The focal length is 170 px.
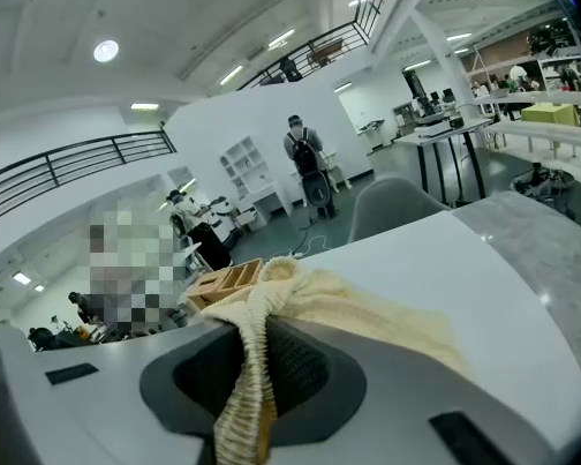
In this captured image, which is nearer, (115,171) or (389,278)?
(389,278)

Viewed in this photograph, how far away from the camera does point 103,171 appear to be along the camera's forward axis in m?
1.993

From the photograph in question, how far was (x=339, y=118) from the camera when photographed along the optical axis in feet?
9.981

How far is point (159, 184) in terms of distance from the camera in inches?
132.33

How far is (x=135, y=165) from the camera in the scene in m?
2.652

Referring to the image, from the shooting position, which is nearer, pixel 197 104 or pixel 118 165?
pixel 118 165

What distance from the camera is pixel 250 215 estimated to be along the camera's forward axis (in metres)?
3.513

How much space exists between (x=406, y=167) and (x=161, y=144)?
5.709m

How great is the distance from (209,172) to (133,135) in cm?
219.3

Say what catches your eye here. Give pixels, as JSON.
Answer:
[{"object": "waistband", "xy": [243, 390]}]

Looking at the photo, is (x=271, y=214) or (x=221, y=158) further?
(x=271, y=214)

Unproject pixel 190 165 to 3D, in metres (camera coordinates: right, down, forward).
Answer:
(-2.541, -1.767, 3.860)

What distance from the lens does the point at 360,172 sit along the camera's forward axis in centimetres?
343.7

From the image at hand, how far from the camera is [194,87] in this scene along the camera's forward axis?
513.5cm

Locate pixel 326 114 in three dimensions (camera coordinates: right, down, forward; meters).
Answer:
(0.779, -2.284, 3.051)

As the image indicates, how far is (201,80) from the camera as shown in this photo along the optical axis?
5056mm

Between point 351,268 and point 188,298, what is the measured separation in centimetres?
55.9

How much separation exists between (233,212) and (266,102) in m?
2.495
